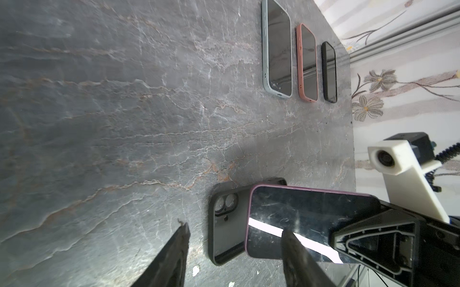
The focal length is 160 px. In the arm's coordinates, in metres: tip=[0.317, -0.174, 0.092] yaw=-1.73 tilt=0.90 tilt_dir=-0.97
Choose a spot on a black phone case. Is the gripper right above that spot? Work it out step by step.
Black phone case: at (226, 230)
Where the gripper would land: (175, 205)
Offset right in the picture ≈ 0.062 m
Offset up in the picture ≈ -0.039 m
Picture right, in the arm's axes = (cos(yaw), sin(yaw)) = (cos(-1.73), sin(-1.73)) = (-0.159, -0.987)
Picture up, in the arm's axes = (-sin(yaw), cos(yaw)) = (0.987, -0.159)
Move = offset right * picture right + offset up * picture up = 0.062 * (-0.159, -0.987) + (-0.039) * (0.987, -0.159) = (-0.048, -0.055) m
Target = tip + move = (0.317, -0.174) + (-0.048, -0.055) = (0.269, -0.229) m
Distance to move = sqrt((-0.048)^2 + (-0.055)^2) = 0.073 m
Lined up (within 0.02 m)? 0.073 >= 0.02, so no
